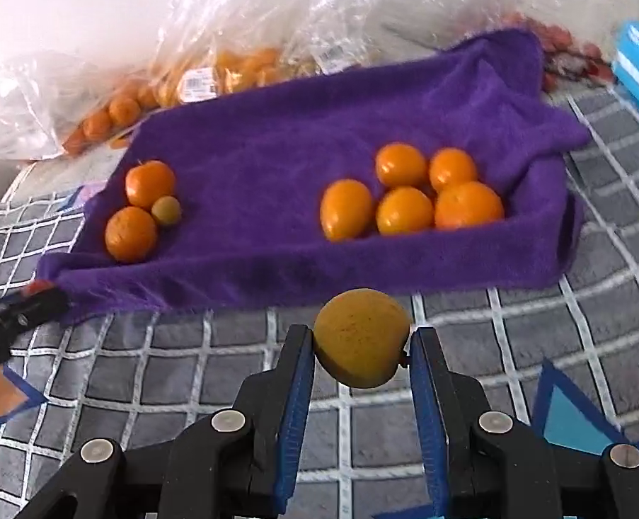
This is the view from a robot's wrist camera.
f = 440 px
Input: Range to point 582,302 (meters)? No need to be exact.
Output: about 0.20 m
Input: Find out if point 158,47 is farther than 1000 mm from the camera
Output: no
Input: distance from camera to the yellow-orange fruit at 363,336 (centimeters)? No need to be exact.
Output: about 11 cm
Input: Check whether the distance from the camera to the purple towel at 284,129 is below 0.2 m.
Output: no
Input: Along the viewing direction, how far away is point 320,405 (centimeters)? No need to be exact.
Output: about 21 cm
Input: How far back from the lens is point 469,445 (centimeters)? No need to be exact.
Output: about 7 cm
